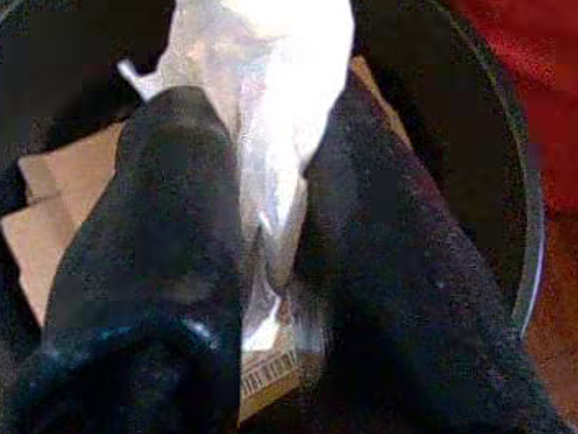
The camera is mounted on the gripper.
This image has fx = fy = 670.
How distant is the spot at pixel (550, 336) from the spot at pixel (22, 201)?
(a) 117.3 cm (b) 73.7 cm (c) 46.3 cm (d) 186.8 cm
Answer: c
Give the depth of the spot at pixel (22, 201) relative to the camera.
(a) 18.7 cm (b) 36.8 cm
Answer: b
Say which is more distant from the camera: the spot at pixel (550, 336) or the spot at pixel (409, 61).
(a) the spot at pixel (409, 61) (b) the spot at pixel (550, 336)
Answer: b
